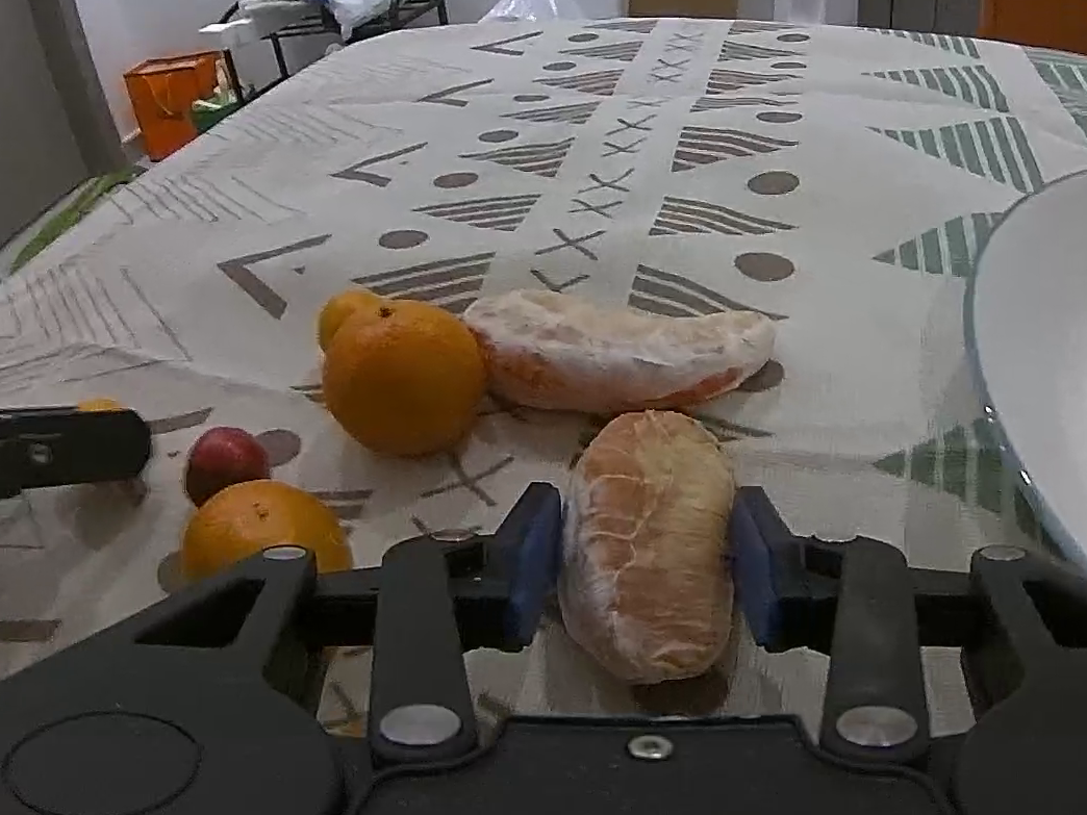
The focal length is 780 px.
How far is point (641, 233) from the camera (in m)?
0.259
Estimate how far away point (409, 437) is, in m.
0.186
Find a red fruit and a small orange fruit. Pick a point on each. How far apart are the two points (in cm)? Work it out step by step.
Red fruit: pixel (225, 457), depth ≈ 17.0 cm
Small orange fruit: pixel (405, 377), depth ≈ 18.1 cm
Difference across the image ≈ 5.1 cm
Depth difference = 18.1 - 17.0 = 1.1 cm
Distance = sqrt(difference across the image^2 + depth difference^2) = sqrt(5.1^2 + 1.1^2) = 5.2 cm
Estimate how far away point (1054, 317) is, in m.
0.186
